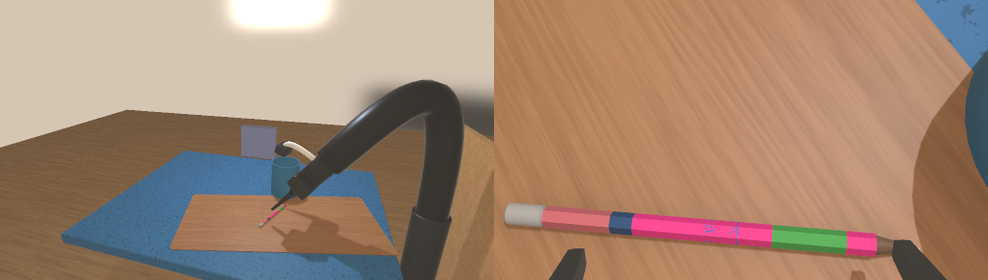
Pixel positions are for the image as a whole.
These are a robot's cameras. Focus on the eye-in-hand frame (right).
**Question:** In the actual world, the spot at pixel <949, 225> is how far from the pencil at <699, 230>? Use inches.
**Answer:** About 3 in apart.

**Question:** What distance is the pencil at <699, 230> from the camera at? Use inches.
**Answer:** 7 in, roughly.

**Question:** Next, the distance between the spot at pixel <581, 225> and the spot at pixel <499, 32>. Use inches.
**Answer:** About 3 in.

